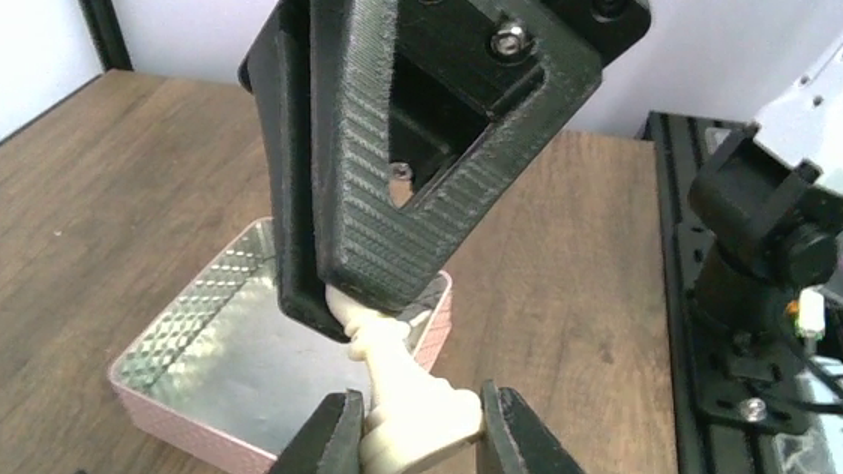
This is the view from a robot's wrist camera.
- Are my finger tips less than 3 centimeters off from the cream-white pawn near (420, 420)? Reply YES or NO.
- YES.
